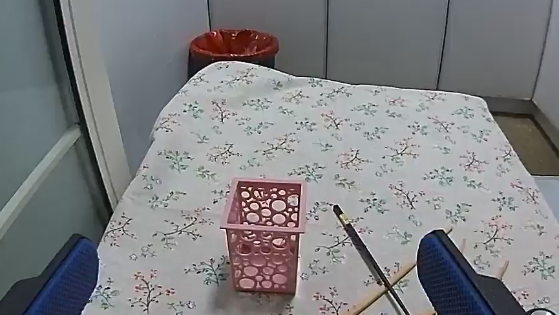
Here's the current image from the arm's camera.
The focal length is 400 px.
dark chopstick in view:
Yep
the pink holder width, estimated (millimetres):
68
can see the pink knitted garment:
Nope
